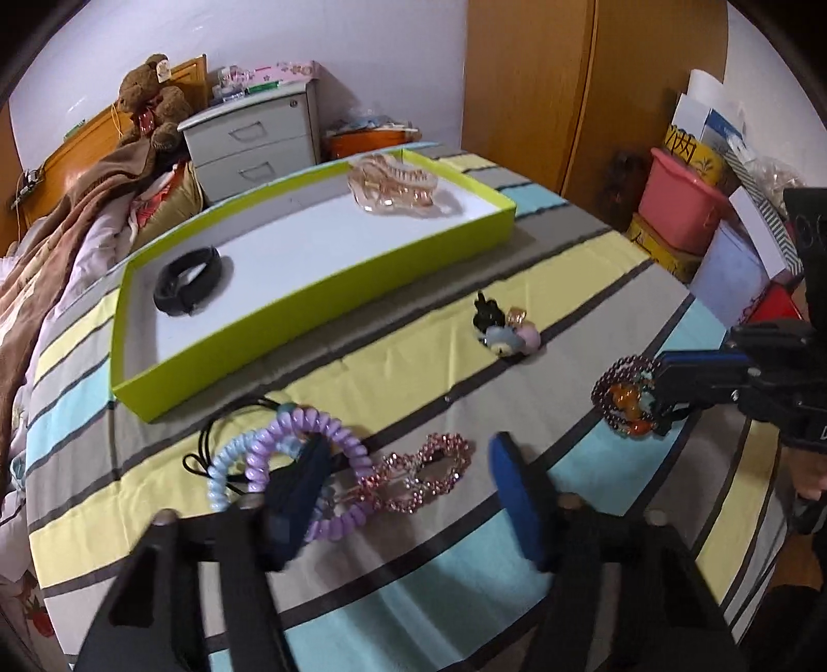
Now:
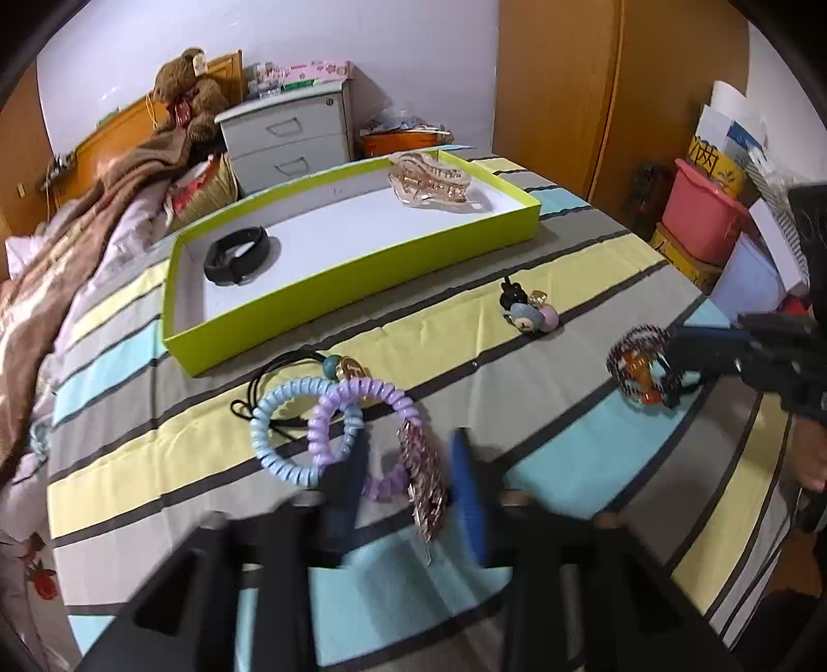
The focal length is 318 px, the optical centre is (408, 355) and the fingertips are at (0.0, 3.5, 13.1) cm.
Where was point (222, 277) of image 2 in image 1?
[173, 307]
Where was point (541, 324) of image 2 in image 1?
[521, 347]
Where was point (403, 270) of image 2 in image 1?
[366, 290]
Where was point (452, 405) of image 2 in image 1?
[424, 448]
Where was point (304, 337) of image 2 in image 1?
[259, 375]
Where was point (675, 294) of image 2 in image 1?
[663, 298]
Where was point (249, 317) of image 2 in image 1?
[199, 355]
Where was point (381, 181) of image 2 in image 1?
[340, 187]
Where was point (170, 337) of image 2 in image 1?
[118, 385]
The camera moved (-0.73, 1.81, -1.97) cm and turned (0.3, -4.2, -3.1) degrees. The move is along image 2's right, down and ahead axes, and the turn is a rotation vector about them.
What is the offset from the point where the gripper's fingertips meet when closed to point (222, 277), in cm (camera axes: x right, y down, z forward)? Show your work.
Match in image 1: (173, 307)
Lens distortion: noticeable, but triangulation still works here
Without the rotation = (173, 307) rotated by (-0.3, 4.2, 3.1) degrees = (210, 300)
Shift in y = 300 - 277 = 23 px
Pixels from centre = 300 - 355 = -55 px
Depth = (focal length * move down - pixels from centre * move ahead) / shift = (318 * 1.81 - (-55) * (-1.97)) / 23 = (575.58 - 108.35) / 23 = 467.23 / 23 = 20.3 cm
Right of the camera ≈ -13.9 cm
Down from the camera ≈ -5.8 cm
Offset = (right, down, depth) - fingertips = (-13.9, -5.8, 20.3) - (0.0, 3.5, 13.1) = (-13.9, -9.3, 7.2) cm
Between the fingers? no
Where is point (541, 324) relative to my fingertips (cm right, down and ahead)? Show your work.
Match in image 1: (521, 347)
Lens distortion: too large to triangulate
Depth ≈ 16.9 cm
Right of the camera ≈ 7.6 cm
Down from the camera ≈ -1.8 cm
Offset = (right, down, depth) - fingertips = (7.6, -1.8, 16.9) - (0.0, 3.5, 13.1) = (7.6, -5.3, 3.8) cm
Between the fingers? no
